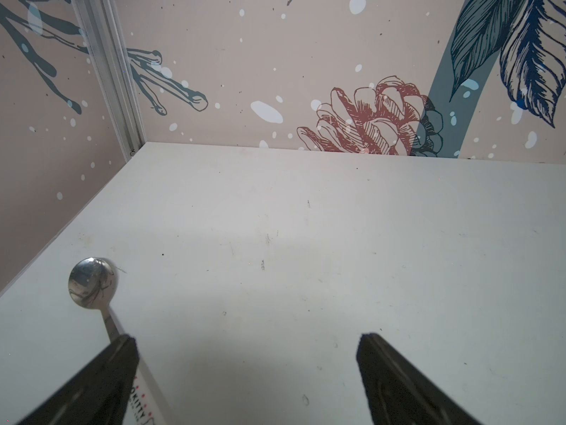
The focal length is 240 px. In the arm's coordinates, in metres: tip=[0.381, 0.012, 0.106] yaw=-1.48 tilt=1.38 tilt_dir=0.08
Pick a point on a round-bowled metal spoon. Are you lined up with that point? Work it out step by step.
Round-bowled metal spoon: at (92, 283)
Going straight down, the gripper lands at: (249, 419)
Gap right in the picture ≈ -0.145 m
Gap up in the picture ≈ 0.093 m
Picture right, in the arm's axes = (cos(yaw), sin(yaw)) = (cos(-1.48), sin(-1.48)) = (0.091, -0.996)
Picture up, in the arm's axes = (-sin(yaw), cos(yaw)) = (0.996, 0.091)
Move = gap right × picture right + gap up × picture up = -0.145 × (0.091, -0.996) + 0.093 × (0.996, 0.091) = (0.079, 0.153) m
Goal = tip + move = (0.381, 0.012) + (0.079, 0.153) = (0.460, 0.165) m
Distance to move = √(0.079² + 0.153²) = 0.172 m
Lined up (within 0.02 m)? 0.172 ≥ 0.02, so no
